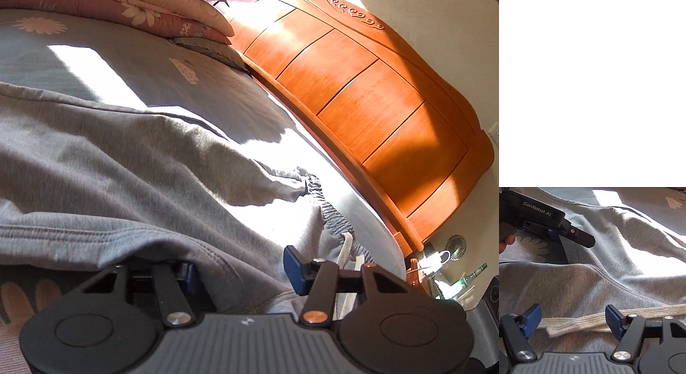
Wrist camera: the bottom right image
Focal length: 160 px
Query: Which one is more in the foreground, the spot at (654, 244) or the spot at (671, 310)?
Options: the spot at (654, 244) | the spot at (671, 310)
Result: the spot at (671, 310)
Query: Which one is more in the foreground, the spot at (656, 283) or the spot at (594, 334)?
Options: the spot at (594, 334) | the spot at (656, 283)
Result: the spot at (594, 334)
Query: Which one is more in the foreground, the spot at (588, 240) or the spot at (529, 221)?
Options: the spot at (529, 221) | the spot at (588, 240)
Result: the spot at (529, 221)
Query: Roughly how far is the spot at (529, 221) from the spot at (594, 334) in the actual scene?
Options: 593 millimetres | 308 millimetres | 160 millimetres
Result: 160 millimetres
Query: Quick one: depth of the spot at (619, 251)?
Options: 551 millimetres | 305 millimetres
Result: 305 millimetres
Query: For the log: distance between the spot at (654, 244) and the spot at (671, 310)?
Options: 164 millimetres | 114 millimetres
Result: 164 millimetres
